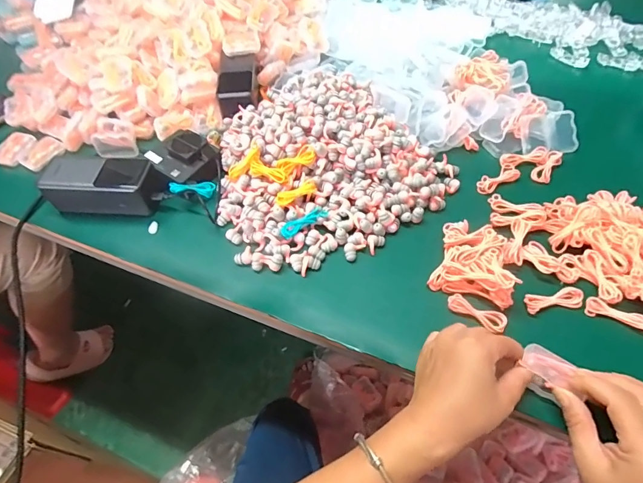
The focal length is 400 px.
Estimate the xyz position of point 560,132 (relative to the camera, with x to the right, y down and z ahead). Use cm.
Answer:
(32.2, -14.6, 53.8)

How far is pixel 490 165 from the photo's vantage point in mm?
529

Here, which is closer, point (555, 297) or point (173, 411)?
point (555, 297)

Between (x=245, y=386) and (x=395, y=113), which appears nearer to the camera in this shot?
(x=395, y=113)

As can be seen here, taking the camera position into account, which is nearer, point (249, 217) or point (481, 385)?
point (481, 385)

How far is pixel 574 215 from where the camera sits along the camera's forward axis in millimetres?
426

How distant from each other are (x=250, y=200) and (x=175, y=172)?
102mm

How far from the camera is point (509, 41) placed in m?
0.703

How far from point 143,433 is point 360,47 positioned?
3.456 feet

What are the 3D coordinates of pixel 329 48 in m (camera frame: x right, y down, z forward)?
(0.013, -0.301, 0.629)

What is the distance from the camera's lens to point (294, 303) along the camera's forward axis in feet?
1.388

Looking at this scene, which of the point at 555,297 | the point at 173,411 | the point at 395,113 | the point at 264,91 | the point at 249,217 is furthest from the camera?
the point at 173,411

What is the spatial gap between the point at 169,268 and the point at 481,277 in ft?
1.114

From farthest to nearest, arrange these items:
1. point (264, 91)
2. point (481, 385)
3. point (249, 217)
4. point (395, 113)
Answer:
point (264, 91), point (395, 113), point (249, 217), point (481, 385)

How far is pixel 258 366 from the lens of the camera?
3.690 feet

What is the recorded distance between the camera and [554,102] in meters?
0.574

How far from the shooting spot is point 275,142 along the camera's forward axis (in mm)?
494

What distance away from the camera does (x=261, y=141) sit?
0.500m

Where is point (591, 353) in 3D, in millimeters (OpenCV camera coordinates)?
(274, 114, 402)

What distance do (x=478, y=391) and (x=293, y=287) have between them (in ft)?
0.687

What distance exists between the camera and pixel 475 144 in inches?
21.03

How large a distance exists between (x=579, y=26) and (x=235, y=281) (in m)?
0.717

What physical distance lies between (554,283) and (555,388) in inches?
5.03
